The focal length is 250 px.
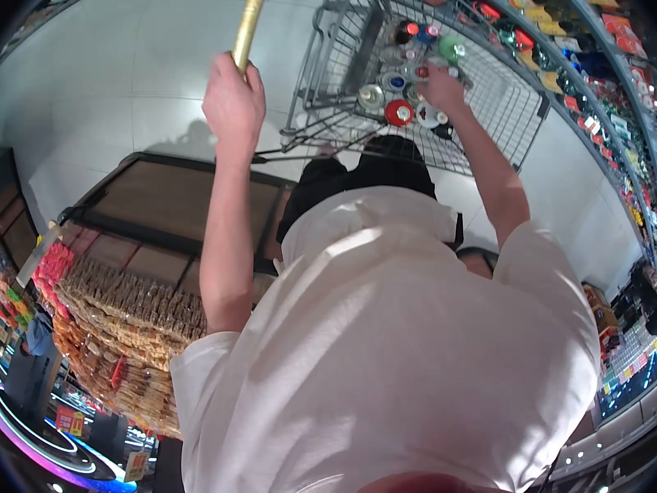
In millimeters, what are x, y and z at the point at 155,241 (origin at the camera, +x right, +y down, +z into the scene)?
(-728, -23, 884)

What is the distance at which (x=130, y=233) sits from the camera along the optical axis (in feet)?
2.810

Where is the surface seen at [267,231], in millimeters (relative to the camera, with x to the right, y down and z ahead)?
(-256, -63, 1036)

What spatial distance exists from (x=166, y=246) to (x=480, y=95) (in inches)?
53.82

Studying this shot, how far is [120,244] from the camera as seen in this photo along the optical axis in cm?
79.0

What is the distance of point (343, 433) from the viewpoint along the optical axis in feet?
0.497

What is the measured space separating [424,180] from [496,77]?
1.992ft

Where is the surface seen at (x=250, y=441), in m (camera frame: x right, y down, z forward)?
(-0.072, 0.178, 0.172)

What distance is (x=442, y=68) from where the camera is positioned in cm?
43.6

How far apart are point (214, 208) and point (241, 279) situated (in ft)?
0.357

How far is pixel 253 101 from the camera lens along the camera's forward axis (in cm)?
30.5

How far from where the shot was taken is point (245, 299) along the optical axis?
13.68 inches

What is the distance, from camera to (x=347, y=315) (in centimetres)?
25.1

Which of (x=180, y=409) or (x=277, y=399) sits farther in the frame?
(x=180, y=409)

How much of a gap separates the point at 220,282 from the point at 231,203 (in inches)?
4.33

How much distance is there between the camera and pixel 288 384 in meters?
0.210

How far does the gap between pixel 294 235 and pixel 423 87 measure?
1.484ft

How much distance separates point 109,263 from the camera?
2.275 feet

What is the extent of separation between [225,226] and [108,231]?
3.257 ft

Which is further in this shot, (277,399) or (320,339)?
(320,339)
